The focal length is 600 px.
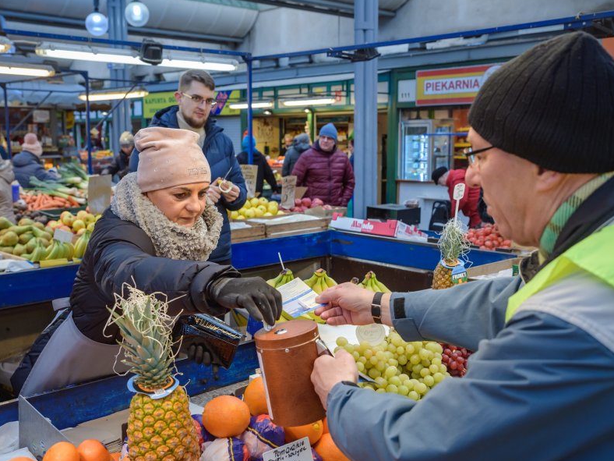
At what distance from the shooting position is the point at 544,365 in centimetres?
88

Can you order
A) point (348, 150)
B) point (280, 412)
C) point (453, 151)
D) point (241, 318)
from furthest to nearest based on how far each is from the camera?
point (348, 150) > point (453, 151) > point (241, 318) > point (280, 412)

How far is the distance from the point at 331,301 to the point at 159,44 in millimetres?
5559

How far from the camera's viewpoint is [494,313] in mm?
1503

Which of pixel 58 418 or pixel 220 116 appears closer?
pixel 58 418

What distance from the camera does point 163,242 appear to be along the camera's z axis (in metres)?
2.06

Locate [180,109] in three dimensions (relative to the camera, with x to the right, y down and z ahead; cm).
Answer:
(-79, -75, 374)

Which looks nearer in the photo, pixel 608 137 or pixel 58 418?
pixel 608 137

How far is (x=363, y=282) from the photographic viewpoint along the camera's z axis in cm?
295

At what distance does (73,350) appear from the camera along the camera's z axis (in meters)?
2.11

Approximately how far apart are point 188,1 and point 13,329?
37.6 feet

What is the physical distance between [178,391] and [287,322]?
1.02 feet

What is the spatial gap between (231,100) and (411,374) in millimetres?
14388

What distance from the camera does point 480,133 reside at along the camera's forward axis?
1102 mm

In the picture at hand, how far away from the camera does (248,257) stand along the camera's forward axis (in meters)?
5.18

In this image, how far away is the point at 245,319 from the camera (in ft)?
11.5

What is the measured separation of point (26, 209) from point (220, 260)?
4544 mm

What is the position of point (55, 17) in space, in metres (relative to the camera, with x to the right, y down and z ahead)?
(-5.38, -4.56, 12.85)

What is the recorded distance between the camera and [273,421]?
135cm

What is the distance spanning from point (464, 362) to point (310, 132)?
1343 centimetres

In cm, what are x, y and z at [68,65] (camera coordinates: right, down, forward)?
(-721, -498, 1817)

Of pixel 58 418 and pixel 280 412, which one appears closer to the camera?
pixel 280 412

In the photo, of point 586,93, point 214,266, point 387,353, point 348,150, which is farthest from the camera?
point 348,150
